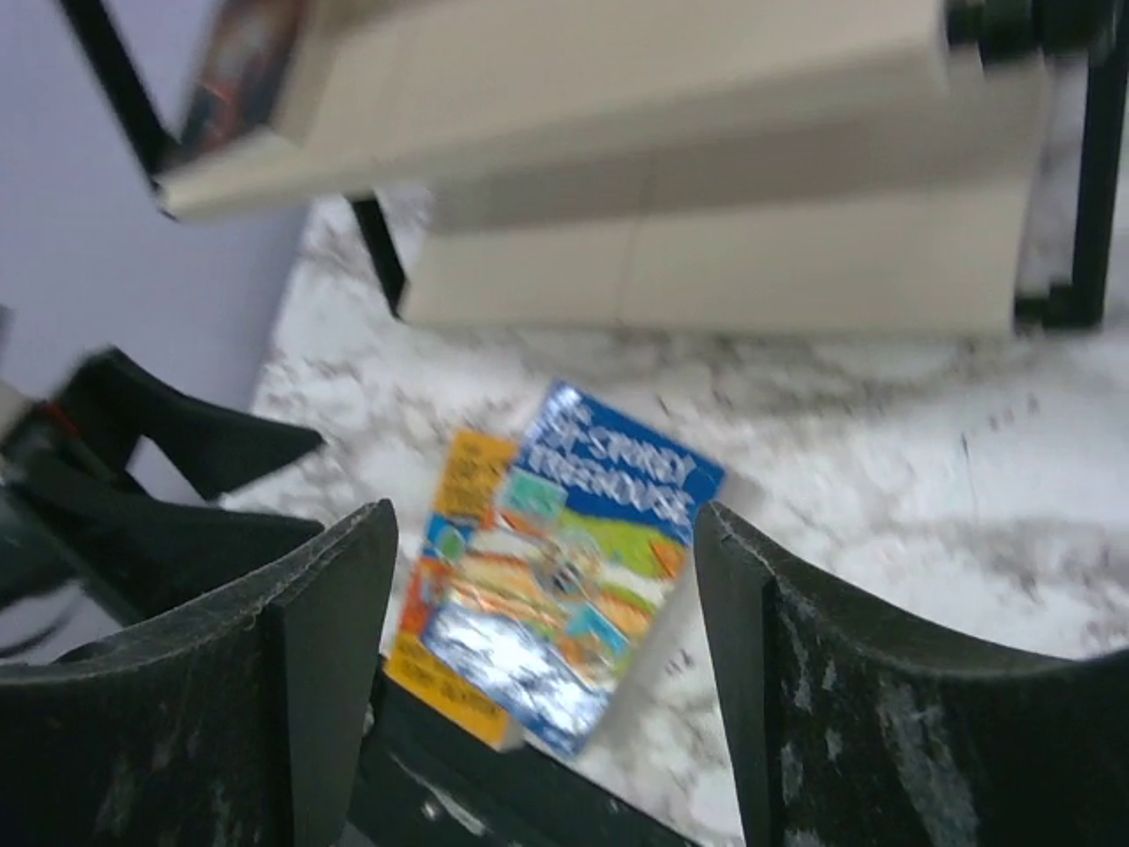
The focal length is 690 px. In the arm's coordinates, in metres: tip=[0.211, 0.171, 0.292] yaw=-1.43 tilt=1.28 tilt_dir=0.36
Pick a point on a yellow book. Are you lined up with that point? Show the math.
Yellow book: pixel (477, 468)
Where the gripper would land if it went straight down: (872, 604)
Offset right in the picture: about -0.259 m
Offset up in the picture: about 0.115 m
Picture right, in the arm's axes = (cos(yaw), sin(yaw)) = (cos(-1.43), sin(-1.43)) = (0.140, -0.990)
Picture up, in the arm's axes = (-sin(yaw), cos(yaw)) = (0.990, 0.140)
Move = offset right * picture right + offset up * picture up = -0.259 * (0.140, -0.990) + 0.115 * (0.990, 0.140) = (0.078, 0.273) m
Goal = tip + move = (0.211, 0.171) + (0.078, 0.273) = (0.289, 0.444) m
Length of the move = sqrt(0.078^2 + 0.273^2) = 0.284 m
Lined up (within 0.02 m)? 0.284 >= 0.02, so no
